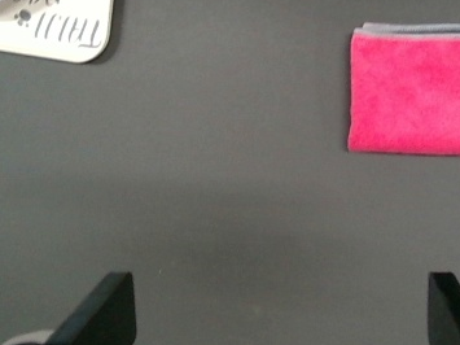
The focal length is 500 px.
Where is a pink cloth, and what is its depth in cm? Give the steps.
Position in the image: (417, 74)
Edge pixels: (414, 154), (418, 27)
Span in pixels = √((418 - 414)² + (154 - 27)²) = 127 px
Real span ≈ 11.9 cm
Depth = focal length · real span / span in pixels = 500 · 11.9 / 127 = 46.9 cm
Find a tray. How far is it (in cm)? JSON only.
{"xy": [57, 16], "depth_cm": 53.6}
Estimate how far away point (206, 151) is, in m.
0.519
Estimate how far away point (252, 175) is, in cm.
51.3
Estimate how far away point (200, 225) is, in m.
0.525
